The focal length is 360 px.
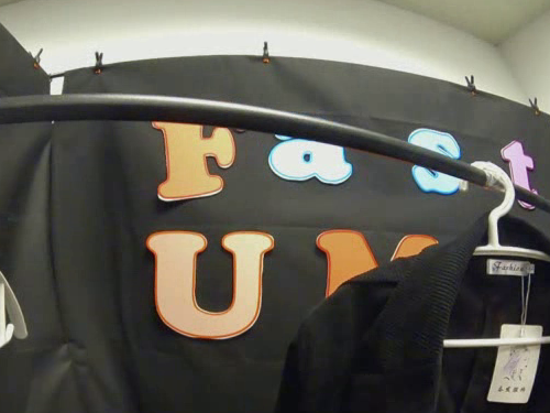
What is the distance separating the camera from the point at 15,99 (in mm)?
169

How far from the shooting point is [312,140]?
249 mm

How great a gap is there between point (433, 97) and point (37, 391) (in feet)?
5.191

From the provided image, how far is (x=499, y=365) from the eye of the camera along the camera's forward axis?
269 mm

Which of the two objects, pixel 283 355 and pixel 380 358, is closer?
pixel 380 358

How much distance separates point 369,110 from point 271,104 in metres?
0.314

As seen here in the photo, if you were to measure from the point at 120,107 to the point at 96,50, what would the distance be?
1.368m

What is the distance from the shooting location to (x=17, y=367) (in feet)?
1.910

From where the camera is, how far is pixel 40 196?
85.4cm

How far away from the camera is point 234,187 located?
38.76 inches

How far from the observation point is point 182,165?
39.10 inches

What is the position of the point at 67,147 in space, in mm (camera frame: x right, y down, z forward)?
(-624, -246, 955)

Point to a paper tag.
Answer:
[515, 367]

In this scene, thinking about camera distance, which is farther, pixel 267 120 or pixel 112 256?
pixel 112 256

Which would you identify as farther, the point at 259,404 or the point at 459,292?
the point at 259,404

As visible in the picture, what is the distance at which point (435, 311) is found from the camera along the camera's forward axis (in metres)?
0.269

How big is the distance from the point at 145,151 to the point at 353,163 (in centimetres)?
61.3

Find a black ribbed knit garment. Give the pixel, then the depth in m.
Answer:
[385, 379], 0.279 m

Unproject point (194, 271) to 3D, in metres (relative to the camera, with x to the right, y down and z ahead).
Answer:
(-0.213, 0.193, 0.896)

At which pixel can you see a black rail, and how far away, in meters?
[166,111], 0.206 meters
